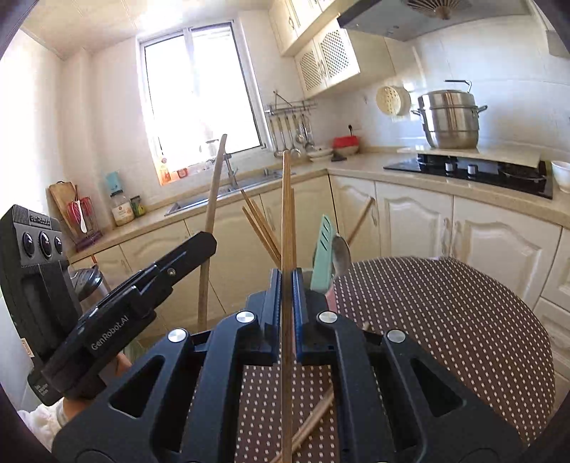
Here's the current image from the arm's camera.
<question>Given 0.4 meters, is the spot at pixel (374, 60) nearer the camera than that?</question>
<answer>Nope</answer>
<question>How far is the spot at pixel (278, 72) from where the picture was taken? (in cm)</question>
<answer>155.4 centimeters</answer>
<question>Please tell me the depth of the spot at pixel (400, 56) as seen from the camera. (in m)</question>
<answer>0.956 meters</answer>
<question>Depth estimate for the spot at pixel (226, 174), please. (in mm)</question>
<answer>1585 millimeters</answer>
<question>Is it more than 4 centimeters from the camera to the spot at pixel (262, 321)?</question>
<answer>Yep</answer>
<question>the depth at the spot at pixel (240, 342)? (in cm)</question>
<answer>6.5 centimeters</answer>
